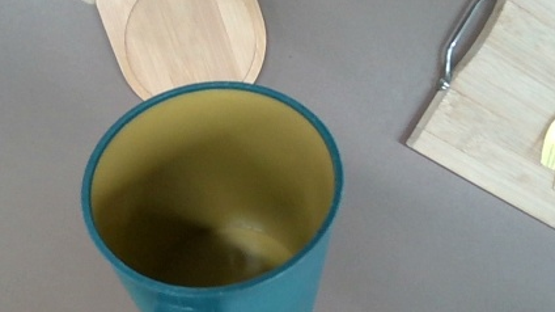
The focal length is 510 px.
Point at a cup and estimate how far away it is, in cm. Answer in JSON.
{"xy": [212, 186], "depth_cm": 22.3}
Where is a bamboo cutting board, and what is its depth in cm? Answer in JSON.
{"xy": [522, 74], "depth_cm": 47.5}
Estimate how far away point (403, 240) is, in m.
0.54
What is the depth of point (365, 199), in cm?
52.3
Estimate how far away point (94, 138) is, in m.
0.49
